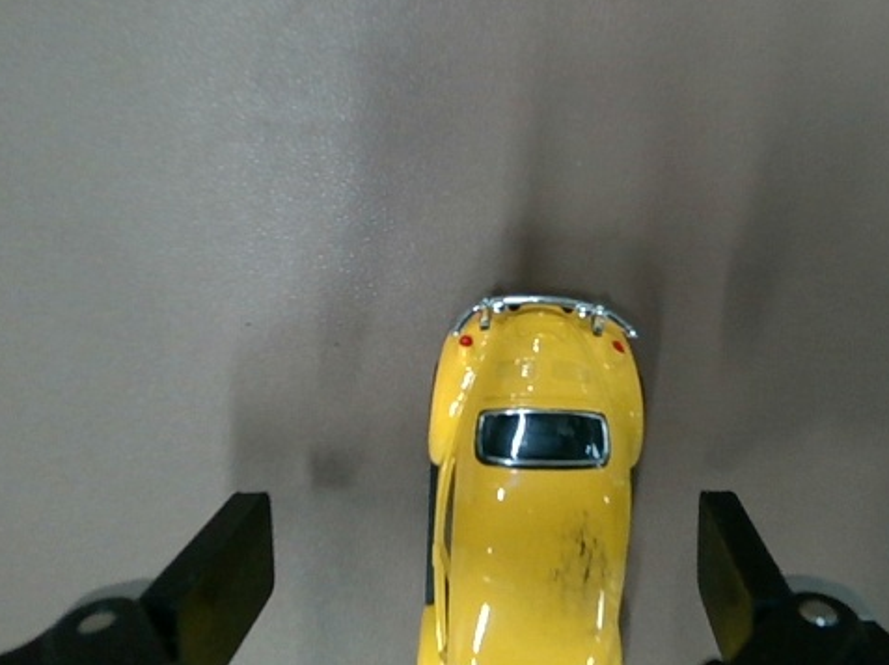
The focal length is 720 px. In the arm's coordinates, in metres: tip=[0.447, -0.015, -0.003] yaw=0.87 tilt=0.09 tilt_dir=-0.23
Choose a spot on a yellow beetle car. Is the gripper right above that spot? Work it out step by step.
Yellow beetle car: pixel (533, 496)
Spot straight below the gripper: (487, 506)
Offset right in the image ≈ 0.009 m
Offset up in the image ≈ 0.022 m
Image right, in the arm's axes = (cos(yaw), sin(yaw)) = (cos(0.87), sin(0.87)) = (0.645, 0.764)
Image up, in the arm's axes = (-sin(yaw), cos(yaw)) = (-0.764, 0.645)
Move = offset right * image right + offset up * image up = 0.009 * (0.645, 0.764) + 0.022 * (-0.764, 0.645) = (-0.011, 0.021) m
Target = tip + move = (0.447, -0.015) + (-0.011, 0.021) = (0.436, 0.006) m
Length of the move = sqrt((-0.011)^2 + 0.021^2) = 0.024 m
Lined up (within 0.02 m)? 0.024 >= 0.02, so no
